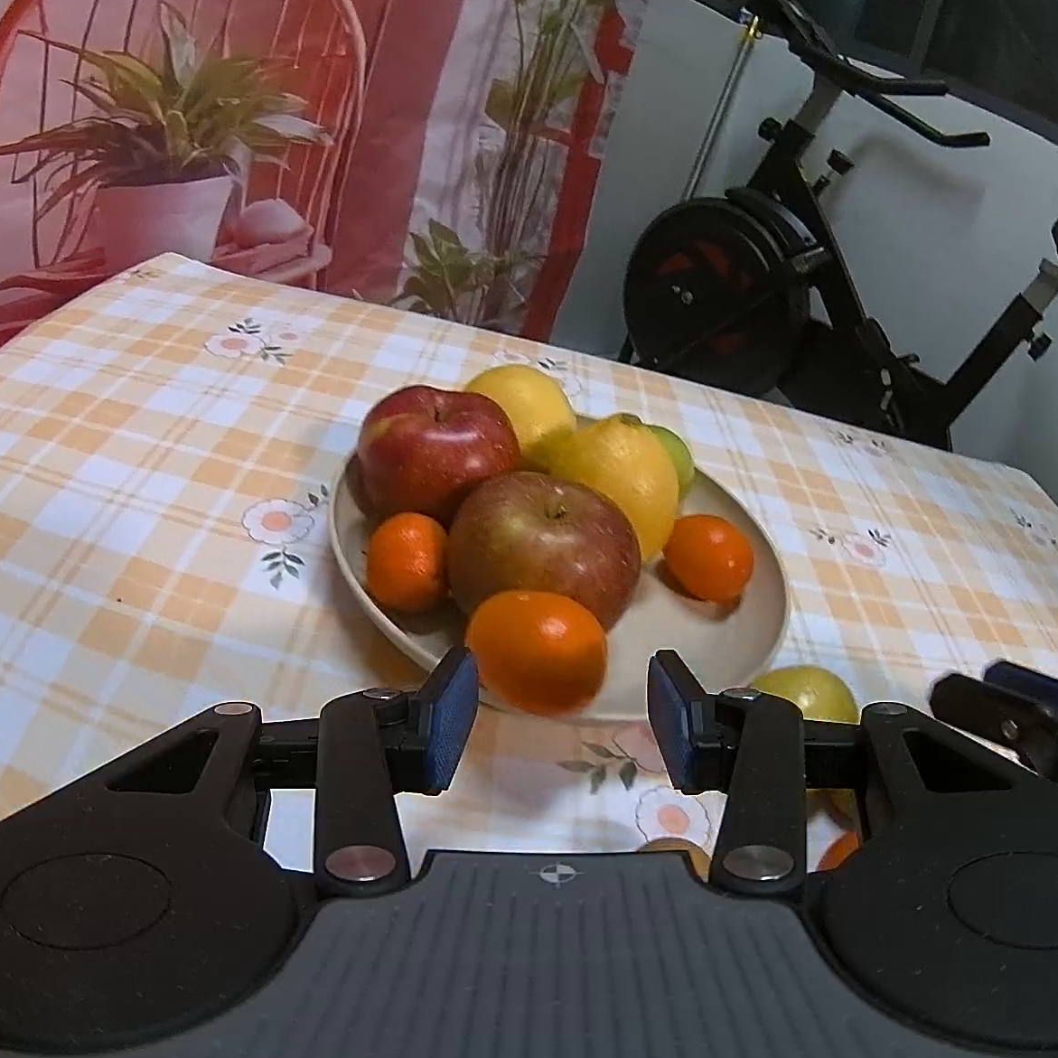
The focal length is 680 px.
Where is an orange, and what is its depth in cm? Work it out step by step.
Location: (539, 649)
Edges: (530, 712), (540, 593)
Size in pixels = √((540 - 530)² + (712 - 593)²) = 119 px
Physical size ≈ 3.3 cm
Distance from the camera = focal length × physical size / size in pixels = 680 × 3.3 / 119 = 18.9 cm
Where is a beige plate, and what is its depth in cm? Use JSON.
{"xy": [725, 644], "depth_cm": 27.1}
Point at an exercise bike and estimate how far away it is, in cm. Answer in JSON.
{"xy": [720, 274], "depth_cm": 136.1}
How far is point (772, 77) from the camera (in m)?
1.419
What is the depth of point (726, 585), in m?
0.285
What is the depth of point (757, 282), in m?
1.291
